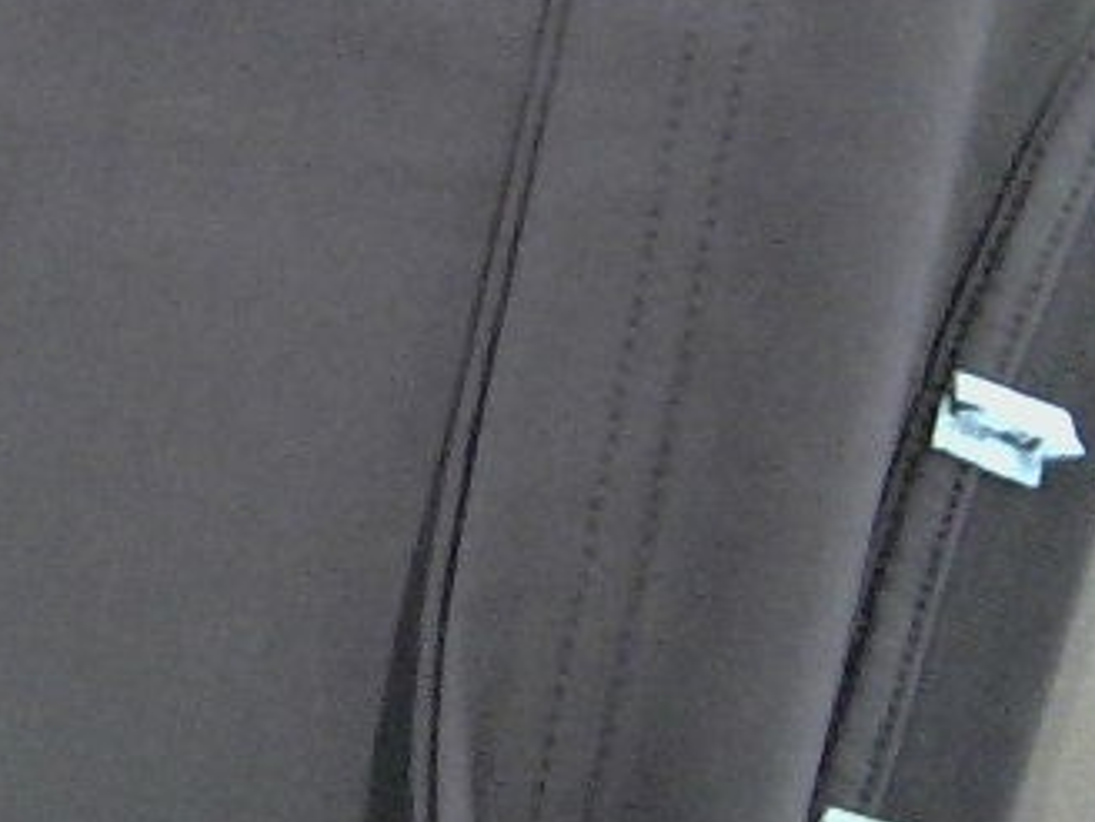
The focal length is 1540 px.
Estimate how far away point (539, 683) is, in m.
0.170
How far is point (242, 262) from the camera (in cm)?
18.1
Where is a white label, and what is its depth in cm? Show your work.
Pixel: (999, 429)
Edges: (940, 407), (1068, 456)
Apparent span = sqrt((1068 - 940)**2 + (456 - 407)**2) = 137 px
True span ~ 1.5 cm
Depth = focal length * true span / apparent span = 1540 * 1.5 / 137 = 16.9 cm
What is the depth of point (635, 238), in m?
0.177
